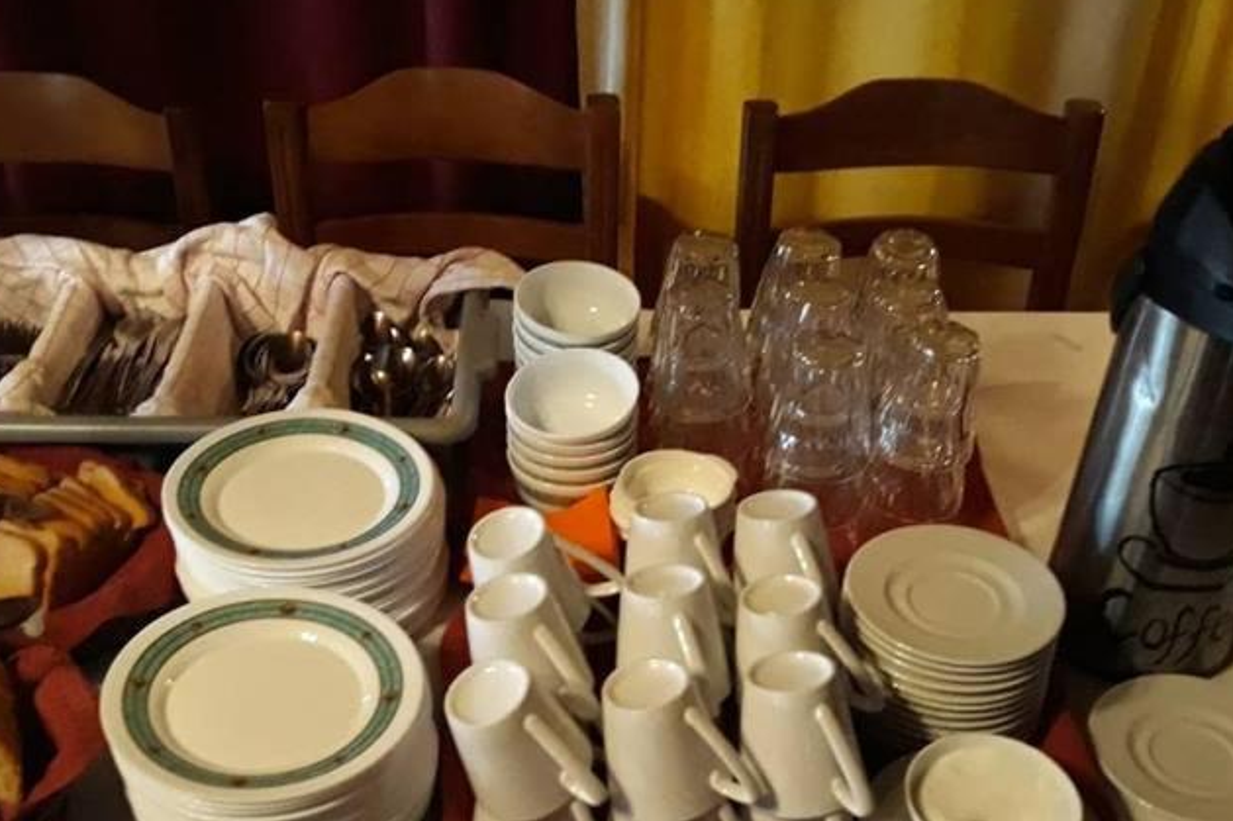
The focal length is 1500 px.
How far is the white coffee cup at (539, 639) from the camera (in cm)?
77.1
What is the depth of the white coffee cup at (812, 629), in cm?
77.3
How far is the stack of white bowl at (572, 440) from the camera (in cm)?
99.1
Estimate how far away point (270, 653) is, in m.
0.803
